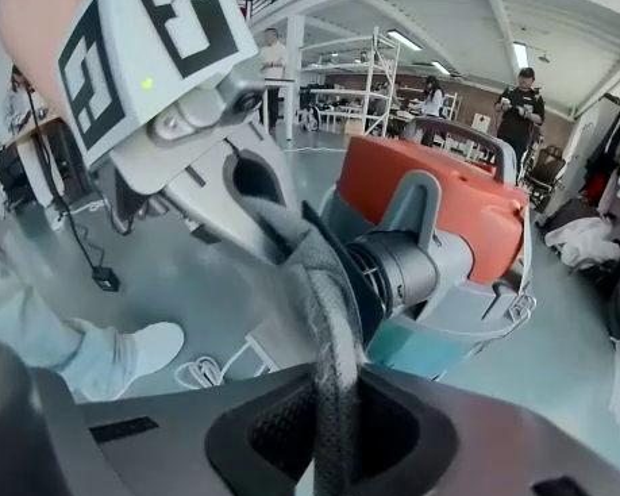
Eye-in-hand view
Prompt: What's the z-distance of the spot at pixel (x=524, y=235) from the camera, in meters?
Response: 0.118 meters

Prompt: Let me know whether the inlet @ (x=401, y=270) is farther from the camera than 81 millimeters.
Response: Yes

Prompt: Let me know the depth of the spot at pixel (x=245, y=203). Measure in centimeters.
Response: 13.5 centimeters

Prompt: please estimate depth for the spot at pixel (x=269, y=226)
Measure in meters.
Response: 0.142 meters

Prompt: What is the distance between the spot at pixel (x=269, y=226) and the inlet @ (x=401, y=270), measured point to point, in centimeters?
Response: 9.3 centimeters

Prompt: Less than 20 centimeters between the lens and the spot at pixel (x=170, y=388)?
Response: No

